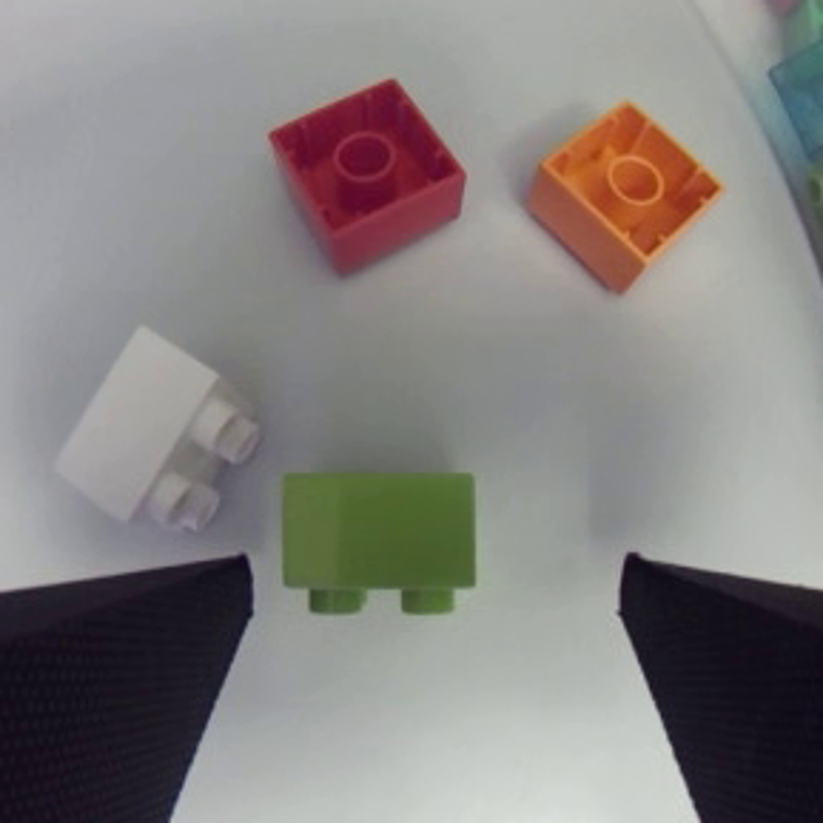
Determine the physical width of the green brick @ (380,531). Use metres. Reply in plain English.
A grasp on the green brick @ (380,531) requires a jaw opening of about 0.02 m.
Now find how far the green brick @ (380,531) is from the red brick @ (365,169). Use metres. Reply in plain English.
Between the red brick @ (365,169) and the green brick @ (380,531), the distance is 0.08 m.
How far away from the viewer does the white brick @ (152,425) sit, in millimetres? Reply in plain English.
The range from the camera to the white brick @ (152,425) is 105 mm.
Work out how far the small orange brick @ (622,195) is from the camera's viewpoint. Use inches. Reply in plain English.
In this image, the depth of the small orange brick @ (622,195) is roughly 5 in.
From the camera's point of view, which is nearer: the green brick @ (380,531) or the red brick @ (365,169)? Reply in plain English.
Out of the green brick @ (380,531) and the red brick @ (365,169), closest to the camera is the green brick.
